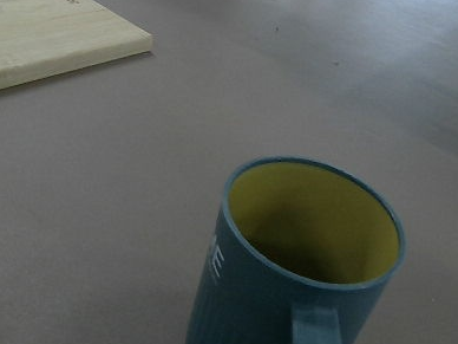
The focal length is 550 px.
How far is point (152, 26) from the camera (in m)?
0.590
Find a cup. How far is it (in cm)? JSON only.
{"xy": [306, 252], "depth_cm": 28.3}
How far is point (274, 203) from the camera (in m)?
0.272
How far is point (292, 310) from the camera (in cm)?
19.9
